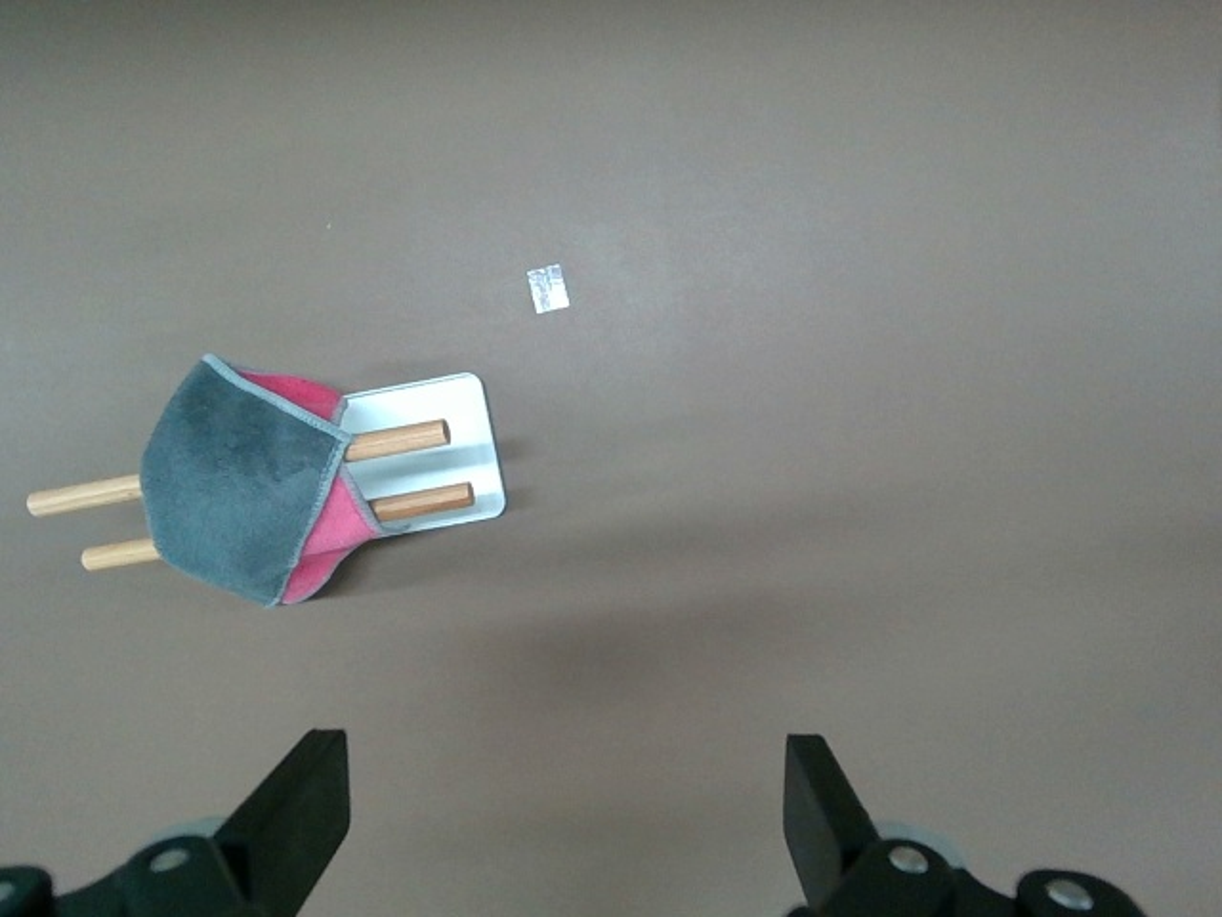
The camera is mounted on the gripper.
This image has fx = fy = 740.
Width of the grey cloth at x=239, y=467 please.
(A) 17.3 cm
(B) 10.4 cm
B
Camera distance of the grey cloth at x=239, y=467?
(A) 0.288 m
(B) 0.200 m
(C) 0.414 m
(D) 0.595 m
C
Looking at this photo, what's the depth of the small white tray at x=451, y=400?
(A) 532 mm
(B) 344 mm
A
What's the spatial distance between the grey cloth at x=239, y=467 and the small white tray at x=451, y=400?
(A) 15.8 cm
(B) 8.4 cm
A
